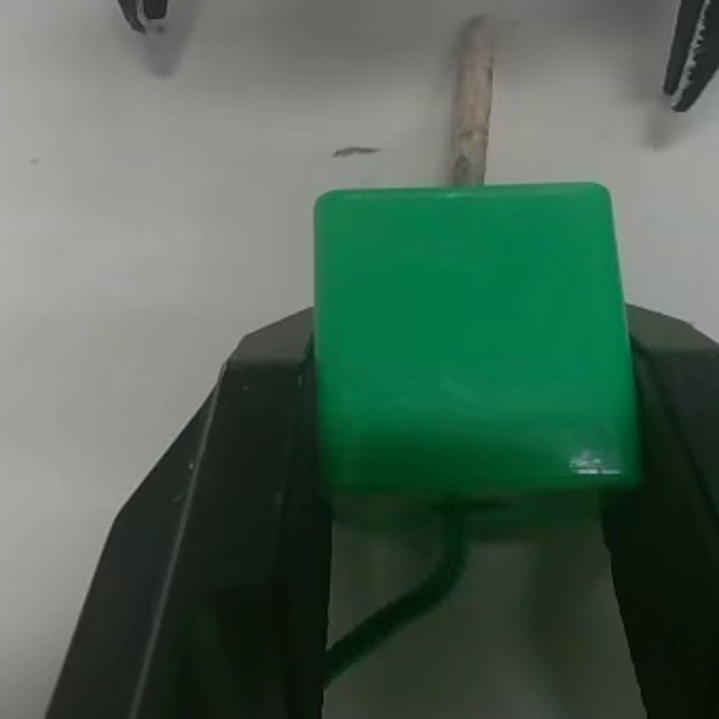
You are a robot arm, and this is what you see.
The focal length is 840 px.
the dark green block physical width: 0.03 m
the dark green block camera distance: 0.07 m
